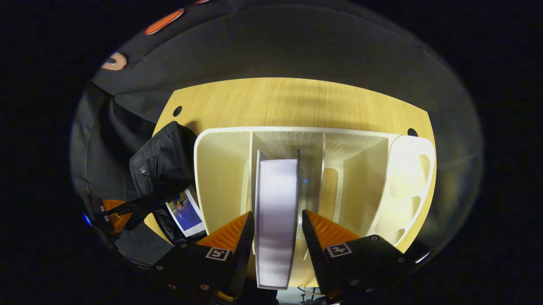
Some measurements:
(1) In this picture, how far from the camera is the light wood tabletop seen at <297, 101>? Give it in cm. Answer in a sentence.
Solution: Seen from the camera, the light wood tabletop seen at <297, 101> lies at a depth of 34.9 cm.
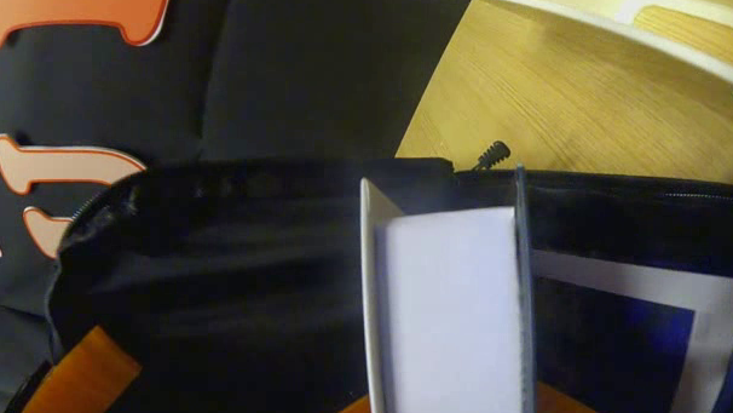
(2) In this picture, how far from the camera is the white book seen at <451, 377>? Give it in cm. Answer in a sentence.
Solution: Seen from the camera, the white book seen at <451, 377> lies at a depth of 8.4 cm.
